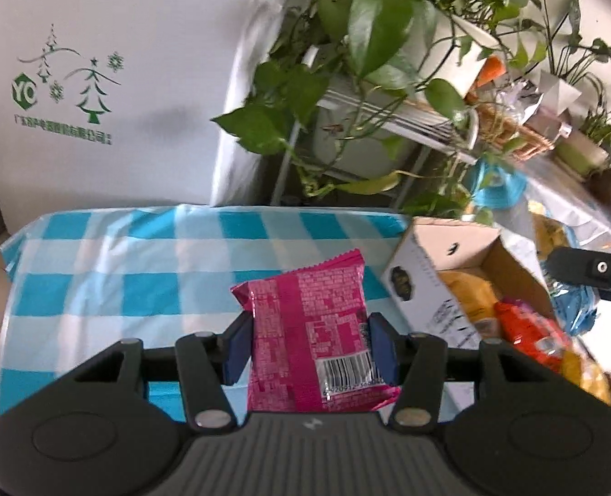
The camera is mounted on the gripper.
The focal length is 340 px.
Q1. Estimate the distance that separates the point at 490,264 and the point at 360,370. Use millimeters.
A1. Around 393mm.

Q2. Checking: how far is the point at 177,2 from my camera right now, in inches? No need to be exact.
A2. Close to 10in.

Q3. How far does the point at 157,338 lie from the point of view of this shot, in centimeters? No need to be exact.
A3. The camera is 26cm from the point at 157,338.

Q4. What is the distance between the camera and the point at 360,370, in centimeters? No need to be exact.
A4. The camera is 13cm from the point at 360,370.

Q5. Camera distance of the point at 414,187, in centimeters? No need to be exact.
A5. It's roughly 62cm from the lens.

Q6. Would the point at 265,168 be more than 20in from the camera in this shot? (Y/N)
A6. Y

